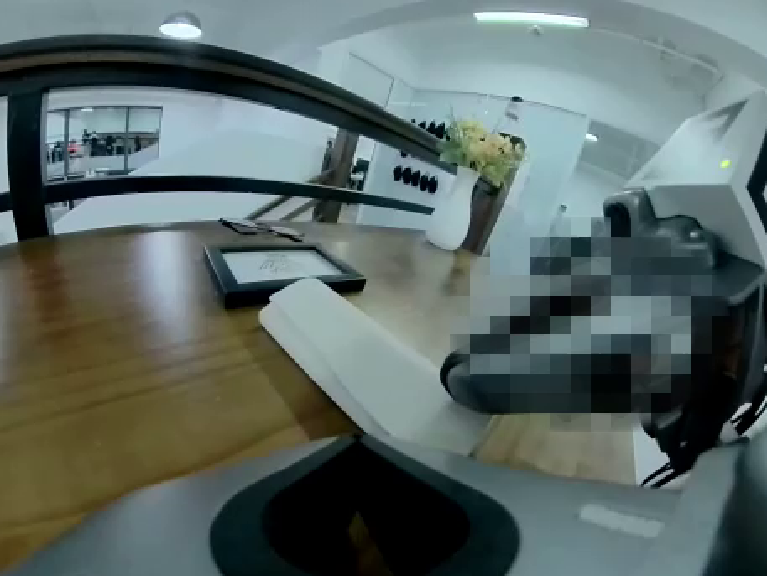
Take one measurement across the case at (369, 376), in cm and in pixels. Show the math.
Real size ~ 5.4 cm
Edges: (344, 411), (397, 340)
Size in the image = sqrt((397 - 344)**2 + (411 - 340)**2) = 89 px
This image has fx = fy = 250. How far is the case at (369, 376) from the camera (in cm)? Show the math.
Depth = focal length * real size / size in the image = 250 * 5.4 / 89 = 15.2 cm
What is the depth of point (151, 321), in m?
0.153
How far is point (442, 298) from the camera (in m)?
0.320
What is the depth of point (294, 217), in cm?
210.5
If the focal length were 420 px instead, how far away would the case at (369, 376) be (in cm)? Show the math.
Depth = focal length * real size / size in the image = 420 * 5.4 / 89 = 25.5 cm
